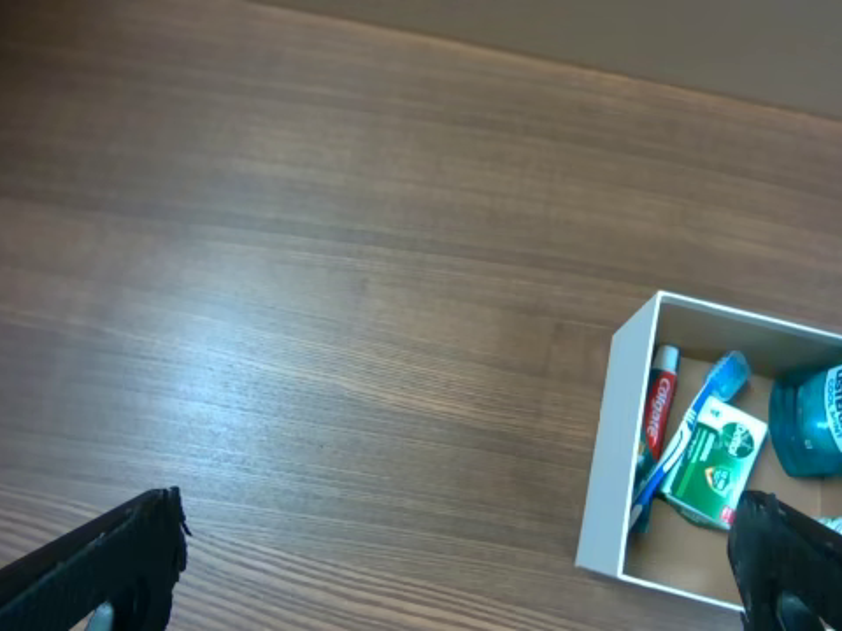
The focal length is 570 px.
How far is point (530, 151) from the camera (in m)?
0.548
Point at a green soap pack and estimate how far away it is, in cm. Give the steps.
Pixel: (702, 484)
Edge pixels: (688, 519), (742, 413)
Size in pixels = √((742 - 688)² + (519 - 413)²) = 119 px
Physical size ≈ 9.1 cm
Distance from the camera = focal length × physical size / size in pixels = 570 × 9.1 / 119 = 43.6 cm
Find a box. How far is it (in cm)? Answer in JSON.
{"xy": [672, 561], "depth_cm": 42.3}
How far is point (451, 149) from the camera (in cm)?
54.4
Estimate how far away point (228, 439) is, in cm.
43.7
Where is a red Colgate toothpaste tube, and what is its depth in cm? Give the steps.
Pixel: (663, 368)
Edge pixels: (650, 454), (669, 345)
Size in pixels = √((669 - 650)² + (454 - 345)²) = 111 px
Physical size ≈ 8.9 cm
Distance from the camera = focal length × physical size / size in pixels = 570 × 8.9 / 111 = 45.7 cm
